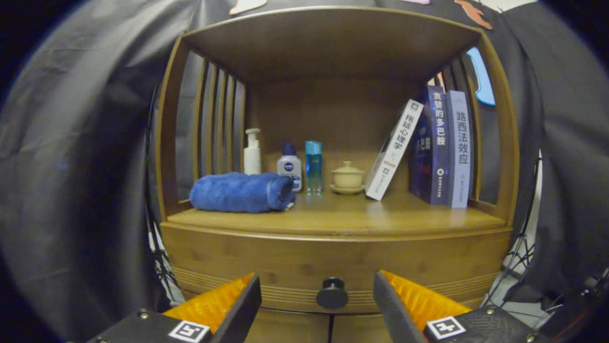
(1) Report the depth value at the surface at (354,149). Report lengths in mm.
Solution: 591 mm
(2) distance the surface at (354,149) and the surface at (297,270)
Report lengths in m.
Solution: 0.425 m
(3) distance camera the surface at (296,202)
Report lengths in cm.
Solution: 42.7 cm
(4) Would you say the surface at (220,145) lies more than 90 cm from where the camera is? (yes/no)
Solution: no
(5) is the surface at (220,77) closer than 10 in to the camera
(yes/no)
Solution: no
